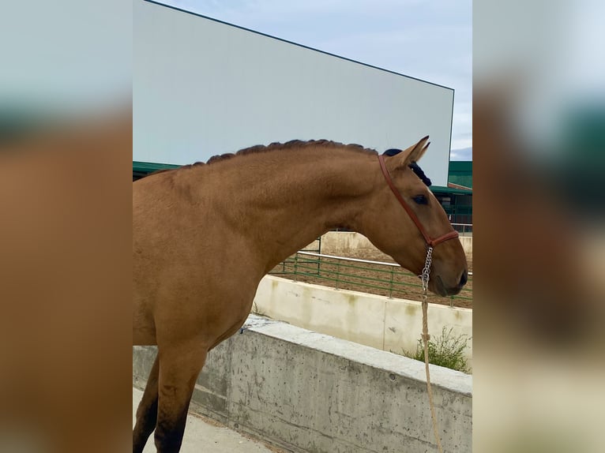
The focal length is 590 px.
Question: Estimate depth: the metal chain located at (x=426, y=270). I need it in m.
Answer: Approximately 2.5m

